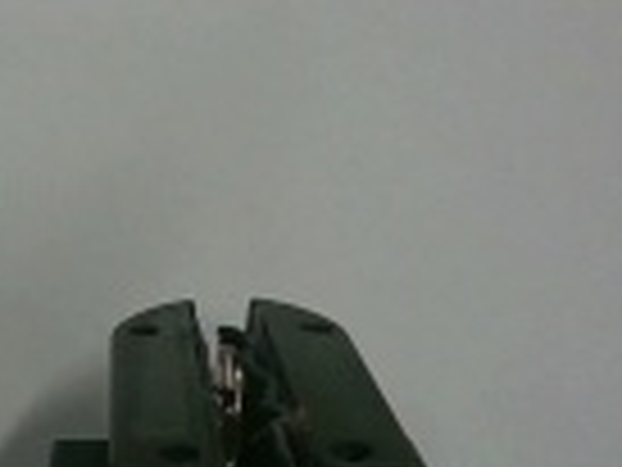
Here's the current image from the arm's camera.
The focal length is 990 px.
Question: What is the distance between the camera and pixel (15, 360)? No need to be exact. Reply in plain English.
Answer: The z-distance from the camera to pixel (15, 360) is 112 millimetres.

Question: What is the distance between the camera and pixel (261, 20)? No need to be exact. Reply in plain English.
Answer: The z-distance from the camera to pixel (261, 20) is 152 millimetres.

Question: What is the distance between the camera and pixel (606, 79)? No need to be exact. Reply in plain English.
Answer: The z-distance from the camera to pixel (606, 79) is 163 millimetres.

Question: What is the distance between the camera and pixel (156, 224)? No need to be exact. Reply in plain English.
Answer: The z-distance from the camera to pixel (156, 224) is 127 millimetres.

